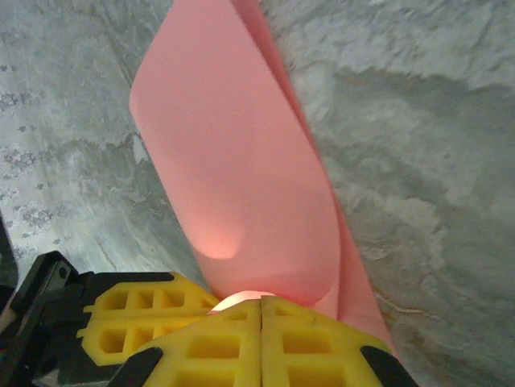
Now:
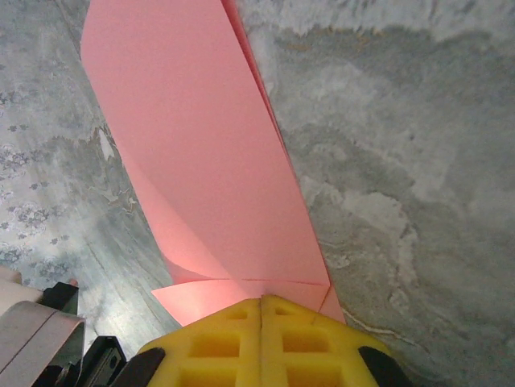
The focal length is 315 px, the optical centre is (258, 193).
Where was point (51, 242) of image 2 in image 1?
[54, 242]
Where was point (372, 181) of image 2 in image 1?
[412, 189]
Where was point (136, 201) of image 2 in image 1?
[167, 203]
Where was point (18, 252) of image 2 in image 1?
[20, 251]
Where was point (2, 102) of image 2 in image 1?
[13, 103]
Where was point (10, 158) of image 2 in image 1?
[18, 157]
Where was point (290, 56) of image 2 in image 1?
[347, 87]
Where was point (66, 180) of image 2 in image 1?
[82, 181]
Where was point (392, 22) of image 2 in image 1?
[436, 71]
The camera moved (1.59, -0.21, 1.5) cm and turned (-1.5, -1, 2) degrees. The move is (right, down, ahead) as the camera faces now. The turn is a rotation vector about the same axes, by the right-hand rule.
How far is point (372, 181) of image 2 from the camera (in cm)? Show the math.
Same point in image 1: (412, 189)
Lens distortion: small
Without the rotation = (412, 189) rotated by (1.5, 1, -2) degrees = (419, 175)
Disparity in x = 419 - 372 = 47 px
Pixels from centre = 419 - 258 = 161 px
Depth = (focal length · move right - pixels from centre · move ahead) / disparity = (315 · 1.59 - 161 · 1.5) / 47 = (500.85 - 241.5) / 47 = 259.35 / 47 = 5.5 cm
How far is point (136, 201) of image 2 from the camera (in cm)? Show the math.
Same point in image 1: (167, 203)
Lens distortion: small
Without the rotation = (167, 203) rotated by (1.5, 1, -2) degrees = (173, 198)
Disparity in x = 173 - 136 = 37 px
Pixels from centre = 173 - 258 = -85 px
Depth = (focal length · move right - pixels from centre · move ahead) / disparity = (315 · 1.59 - (-85) · 1.5) / 37 = (500.85 - (-127.5)) / 37 = 628.35 / 37 = 17.0 cm
